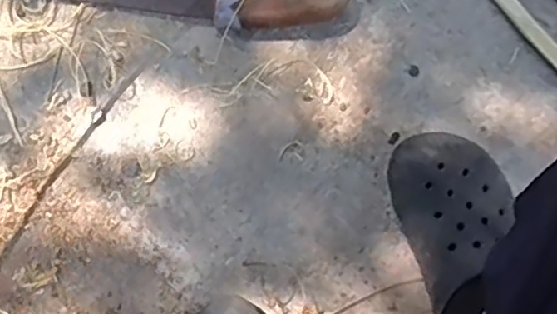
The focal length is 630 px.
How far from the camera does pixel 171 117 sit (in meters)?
0.699

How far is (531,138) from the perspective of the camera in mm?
773

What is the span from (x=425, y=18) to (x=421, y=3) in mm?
18

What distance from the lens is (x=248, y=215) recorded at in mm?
716

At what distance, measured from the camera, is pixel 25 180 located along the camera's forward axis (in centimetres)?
66.8

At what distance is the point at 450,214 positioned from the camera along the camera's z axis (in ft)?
2.249

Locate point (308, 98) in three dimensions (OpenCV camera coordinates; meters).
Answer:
(0.032, -0.068, 0.736)

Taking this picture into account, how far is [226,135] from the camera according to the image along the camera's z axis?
0.711m

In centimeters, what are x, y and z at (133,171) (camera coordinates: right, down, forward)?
(-16.1, 1.6, 69.0)

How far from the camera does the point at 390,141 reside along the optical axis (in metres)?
0.753

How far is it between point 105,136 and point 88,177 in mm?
50

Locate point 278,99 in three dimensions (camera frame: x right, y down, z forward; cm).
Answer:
(-0.2, -6.6, 72.3)

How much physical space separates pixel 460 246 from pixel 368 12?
27.9cm

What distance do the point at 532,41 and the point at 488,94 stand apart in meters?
0.082

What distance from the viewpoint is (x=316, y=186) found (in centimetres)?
72.8

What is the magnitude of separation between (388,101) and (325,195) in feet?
0.435

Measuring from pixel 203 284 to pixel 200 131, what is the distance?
16.7 centimetres

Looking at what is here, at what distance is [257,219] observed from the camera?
0.717 meters
